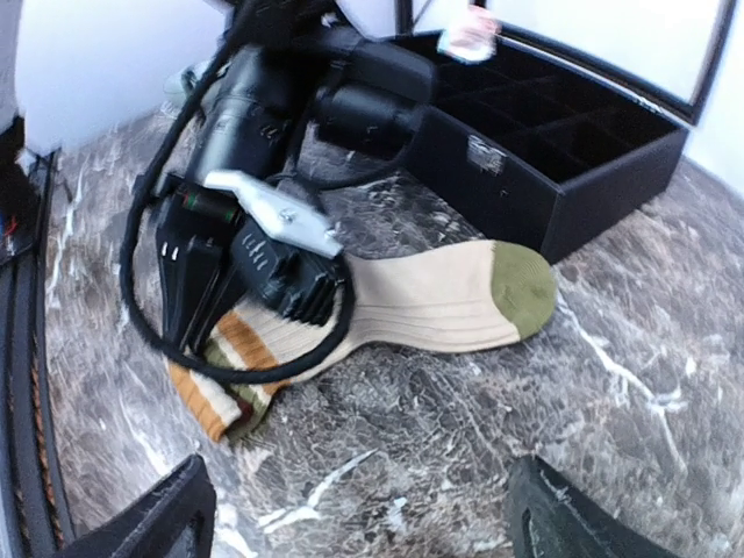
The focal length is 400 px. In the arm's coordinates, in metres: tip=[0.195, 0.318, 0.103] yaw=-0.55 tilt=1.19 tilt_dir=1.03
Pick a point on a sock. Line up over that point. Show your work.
Sock: at (477, 295)
Spot straight below the gripper: (368, 526)
Error right in the picture ~ 0.070 m
Error up in the picture ~ 0.131 m
Picture right, in the arm's axes = (cos(yaw), sin(yaw)) = (cos(-0.55), sin(-0.55)) = (0.853, -0.523)
Picture up, in the arm's axes = (-sin(yaw), cos(yaw)) = (0.523, 0.853)
Move = error right * picture right + error up * picture up = 0.070 * (0.853, -0.523) + 0.131 * (0.523, 0.853) = (0.128, 0.075) m
Target = tip + move = (0.195, 0.318) + (0.128, 0.075) = (0.323, 0.393) m
Length of the move = sqrt(0.128**2 + 0.075**2) = 0.148 m
Already lined up (within 0.02 m)? 0.148 >= 0.02, so no
